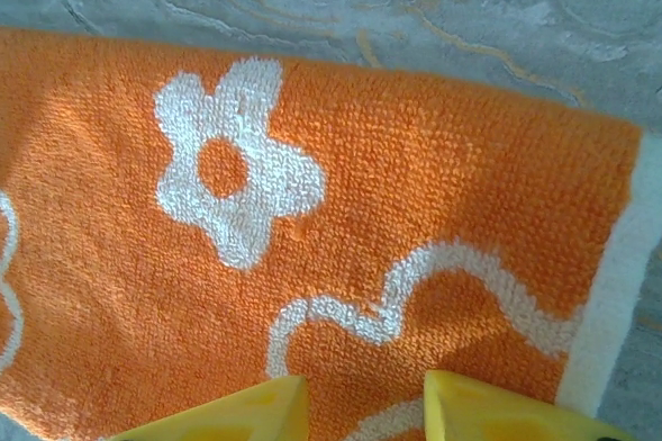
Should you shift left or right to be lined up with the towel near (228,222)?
Left

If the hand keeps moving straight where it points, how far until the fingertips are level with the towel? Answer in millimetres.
33 mm

